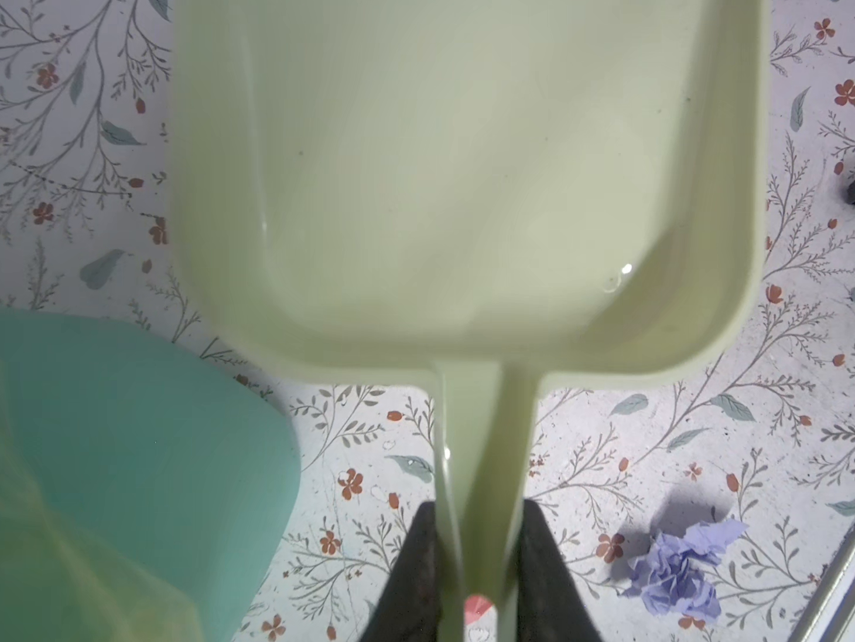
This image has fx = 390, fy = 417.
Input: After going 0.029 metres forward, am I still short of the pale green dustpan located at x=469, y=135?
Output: Yes.
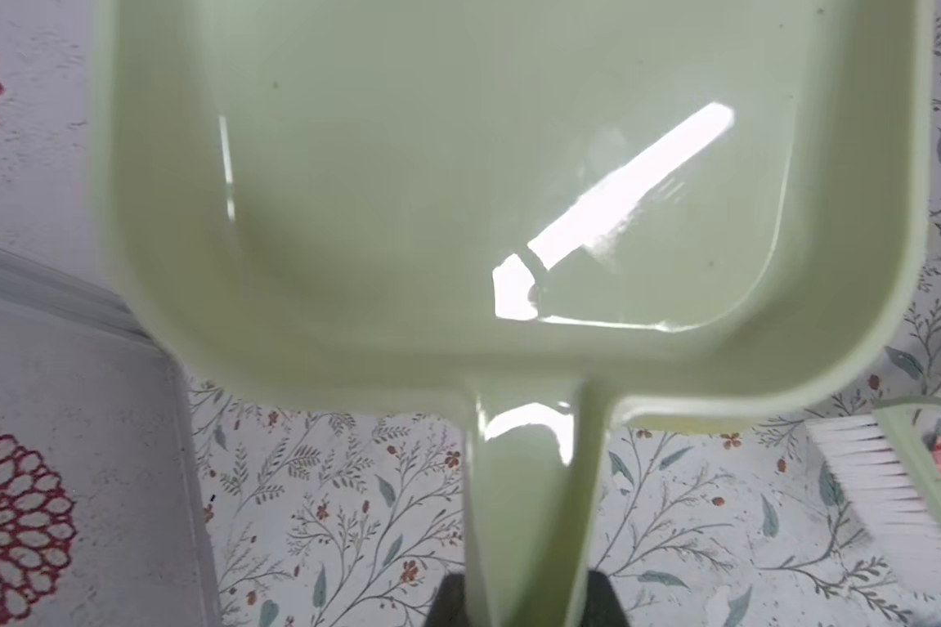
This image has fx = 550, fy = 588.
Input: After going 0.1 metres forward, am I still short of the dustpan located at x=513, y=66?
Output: No.
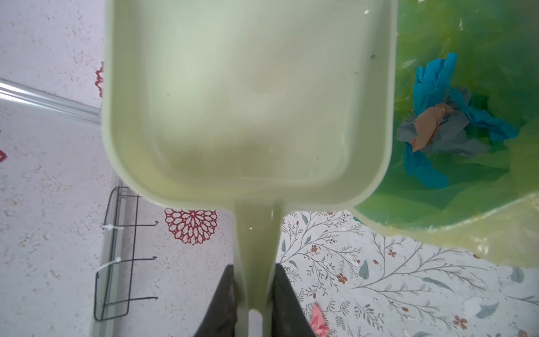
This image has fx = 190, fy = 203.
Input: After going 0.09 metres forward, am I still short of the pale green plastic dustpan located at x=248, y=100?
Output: No.
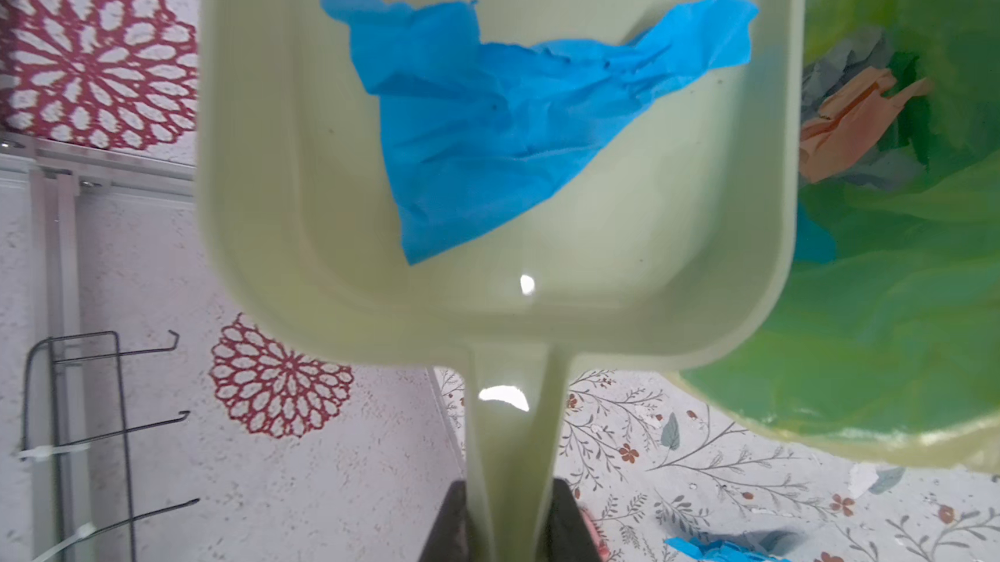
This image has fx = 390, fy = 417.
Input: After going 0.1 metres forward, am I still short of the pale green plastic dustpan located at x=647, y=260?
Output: No.
